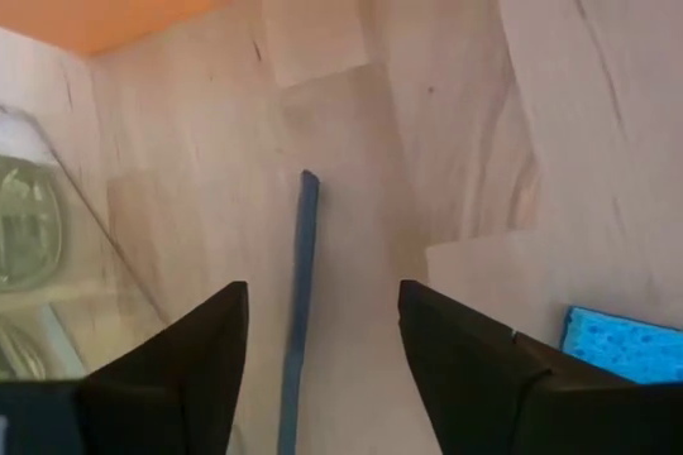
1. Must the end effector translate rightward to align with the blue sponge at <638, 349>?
yep
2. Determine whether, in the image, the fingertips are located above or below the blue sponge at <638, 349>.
above
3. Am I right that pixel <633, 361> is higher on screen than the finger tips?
nope
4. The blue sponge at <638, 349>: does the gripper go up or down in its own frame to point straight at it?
down
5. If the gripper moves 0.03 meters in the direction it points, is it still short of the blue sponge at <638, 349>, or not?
nope
